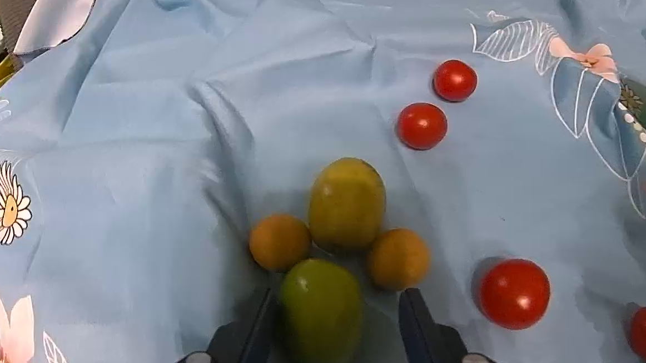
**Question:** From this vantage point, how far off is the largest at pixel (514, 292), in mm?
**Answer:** 122 mm

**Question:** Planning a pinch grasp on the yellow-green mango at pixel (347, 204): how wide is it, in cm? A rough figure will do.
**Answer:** 3 cm

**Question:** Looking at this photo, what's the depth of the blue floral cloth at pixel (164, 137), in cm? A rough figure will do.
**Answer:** 15 cm

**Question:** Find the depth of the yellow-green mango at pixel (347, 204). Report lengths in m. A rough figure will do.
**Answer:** 0.13 m

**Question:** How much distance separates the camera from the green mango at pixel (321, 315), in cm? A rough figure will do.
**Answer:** 11 cm

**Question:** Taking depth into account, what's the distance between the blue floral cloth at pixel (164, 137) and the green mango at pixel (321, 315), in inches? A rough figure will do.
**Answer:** 5 in

